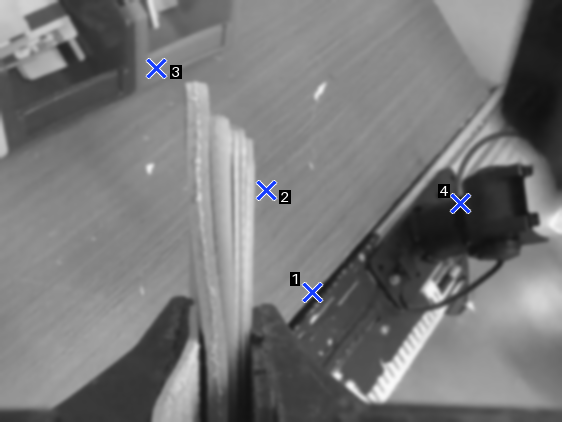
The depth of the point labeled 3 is 508 mm.
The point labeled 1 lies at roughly 603 mm from the camera.
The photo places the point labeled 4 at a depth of 653 mm.
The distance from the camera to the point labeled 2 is 598 mm.
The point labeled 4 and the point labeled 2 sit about 207 mm from each other.
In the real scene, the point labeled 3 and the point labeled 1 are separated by 258 mm, point to point.
